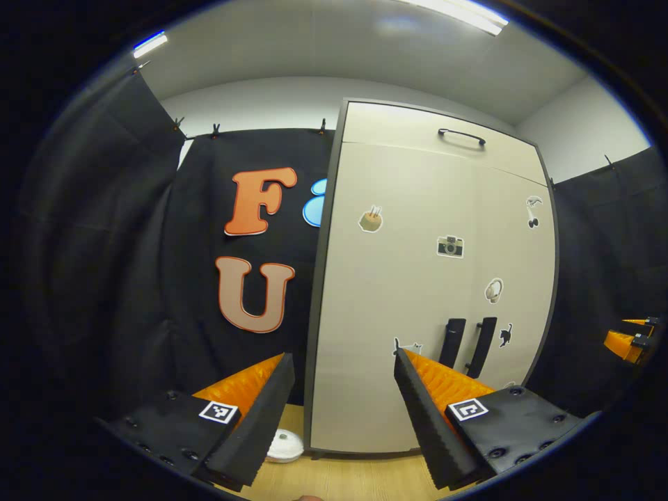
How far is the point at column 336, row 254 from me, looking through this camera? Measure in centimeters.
35.5 centimeters
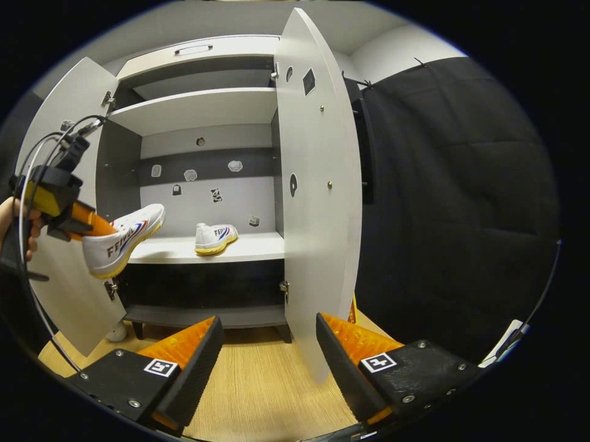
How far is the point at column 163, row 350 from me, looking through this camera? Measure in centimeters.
7.3 centimeters
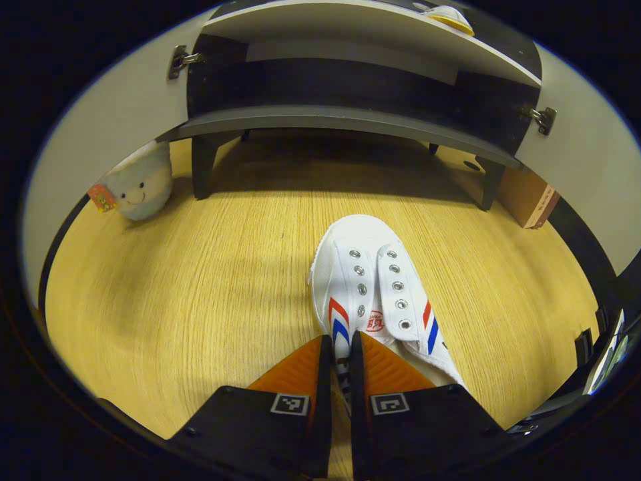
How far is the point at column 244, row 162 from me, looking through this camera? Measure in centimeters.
35.1 centimeters
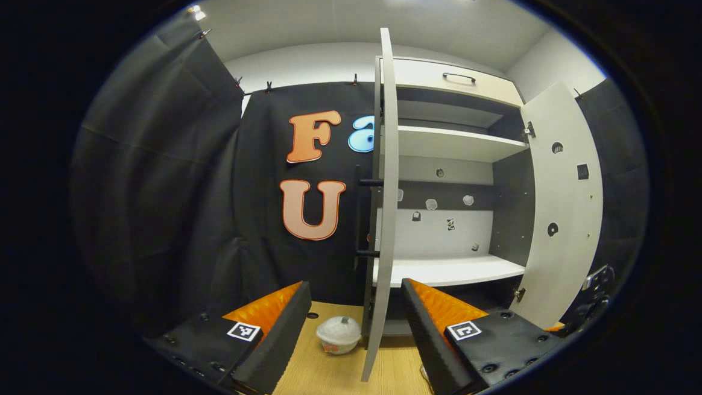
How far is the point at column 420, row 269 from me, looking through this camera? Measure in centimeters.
51.9 centimeters
